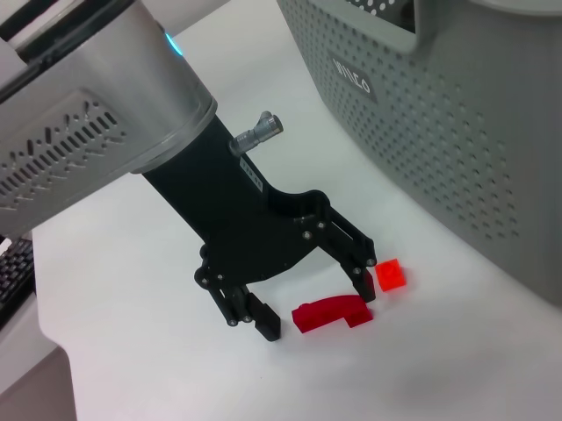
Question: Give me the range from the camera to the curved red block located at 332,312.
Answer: 12.9 inches.

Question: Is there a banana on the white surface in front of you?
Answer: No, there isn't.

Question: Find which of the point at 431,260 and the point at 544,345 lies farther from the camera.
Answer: The point at 431,260.

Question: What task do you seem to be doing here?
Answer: I seem to be picking up small blocks from the white surface, perhaps to put them in the container nearby.

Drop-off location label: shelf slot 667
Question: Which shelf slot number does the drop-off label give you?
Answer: The drop-off label gives shelf slot 667.

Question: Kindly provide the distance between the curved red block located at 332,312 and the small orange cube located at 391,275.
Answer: 1.7 inches.

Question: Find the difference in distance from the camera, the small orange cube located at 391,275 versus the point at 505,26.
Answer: 6.6 inches.

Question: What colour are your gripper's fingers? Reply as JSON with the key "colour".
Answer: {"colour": "black"}

